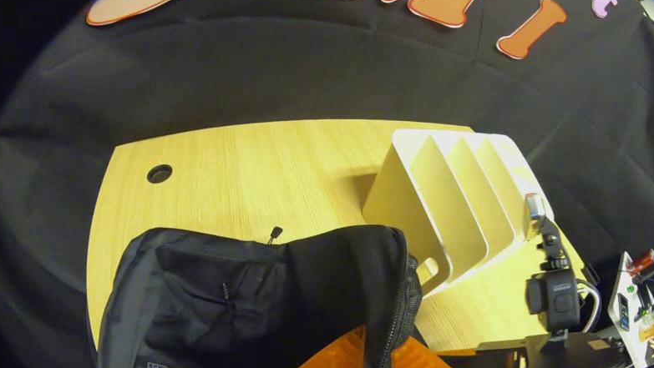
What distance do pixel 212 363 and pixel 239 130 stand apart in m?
0.546

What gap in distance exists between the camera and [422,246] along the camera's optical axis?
1.127 ft

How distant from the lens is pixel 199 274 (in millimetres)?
278

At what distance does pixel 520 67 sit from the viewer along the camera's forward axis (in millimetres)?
585

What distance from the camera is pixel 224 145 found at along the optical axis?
1.875 feet

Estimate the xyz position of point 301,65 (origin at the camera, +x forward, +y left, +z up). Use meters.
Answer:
(0.519, 0.065, 0.288)

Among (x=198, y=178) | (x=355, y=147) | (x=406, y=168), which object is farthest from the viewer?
(x=355, y=147)

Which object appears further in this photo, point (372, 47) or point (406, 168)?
point (372, 47)

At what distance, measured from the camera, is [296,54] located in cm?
49.0

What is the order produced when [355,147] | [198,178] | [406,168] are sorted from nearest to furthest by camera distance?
[406,168], [198,178], [355,147]

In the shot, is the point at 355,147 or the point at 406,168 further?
the point at 355,147

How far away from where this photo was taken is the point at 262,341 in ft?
0.824

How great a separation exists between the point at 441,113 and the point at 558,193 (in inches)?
27.61

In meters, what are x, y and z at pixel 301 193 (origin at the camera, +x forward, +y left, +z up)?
(0.508, 0.048, -0.019)

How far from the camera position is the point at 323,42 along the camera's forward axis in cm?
47.6

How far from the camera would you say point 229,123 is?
59.8 cm

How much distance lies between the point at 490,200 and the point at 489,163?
0.470ft

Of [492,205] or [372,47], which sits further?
[372,47]

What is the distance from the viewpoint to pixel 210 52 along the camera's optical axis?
0.418 meters

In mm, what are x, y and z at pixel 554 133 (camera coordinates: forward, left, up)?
(812, -924, 302)

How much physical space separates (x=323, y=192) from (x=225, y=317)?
32.1 cm

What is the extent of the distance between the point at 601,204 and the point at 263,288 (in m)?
1.272

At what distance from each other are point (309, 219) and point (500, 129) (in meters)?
0.888
